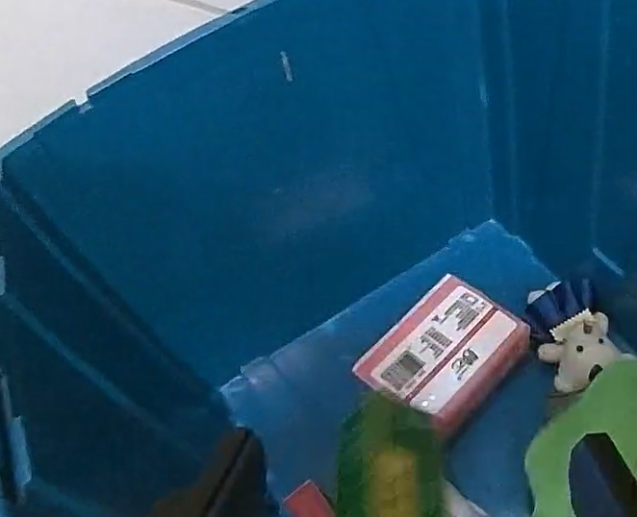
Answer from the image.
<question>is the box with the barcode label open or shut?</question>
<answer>shut</answer>
<question>Which of the spot at pixel (0, 76) and the spot at pixel (234, 217) is at the front, depth-wise?</question>
<answer>the spot at pixel (234, 217)</answer>
<question>does the camera sit more than 70 centimetres from the blue bin at (242, 178)</question>
<answer>no</answer>
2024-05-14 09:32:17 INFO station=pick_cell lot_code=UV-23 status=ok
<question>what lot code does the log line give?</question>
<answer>UV-23</answer>
<question>depth of the spot at pixel (36, 489)
A rough figure will do.</question>
<answer>roughly 18 centimetres</answer>
<question>how far between the spot at pixel (267, 292) and the blue bin at (242, 178)
A rough figure will do.</question>
<answer>roughly 11 centimetres</answer>
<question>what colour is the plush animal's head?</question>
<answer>its head is a cream or off-white colour.</answer>
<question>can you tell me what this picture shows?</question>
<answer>a gripper reaching into a blue plastic bin that holds a pink and white box with a barcode label, a small plush animal, and some green items.</answer>
